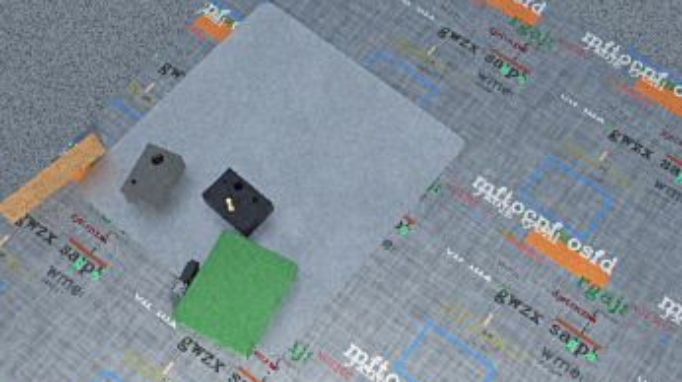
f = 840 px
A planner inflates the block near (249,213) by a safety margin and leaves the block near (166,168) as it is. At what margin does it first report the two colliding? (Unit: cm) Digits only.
4
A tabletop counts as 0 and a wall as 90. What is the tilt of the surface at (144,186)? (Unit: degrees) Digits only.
2
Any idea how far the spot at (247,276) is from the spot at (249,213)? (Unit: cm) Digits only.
8
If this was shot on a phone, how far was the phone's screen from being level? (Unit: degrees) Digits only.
24
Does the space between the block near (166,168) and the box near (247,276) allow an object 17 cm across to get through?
no
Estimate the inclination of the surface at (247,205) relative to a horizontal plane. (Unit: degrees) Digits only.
3
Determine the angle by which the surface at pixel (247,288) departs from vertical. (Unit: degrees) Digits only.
90
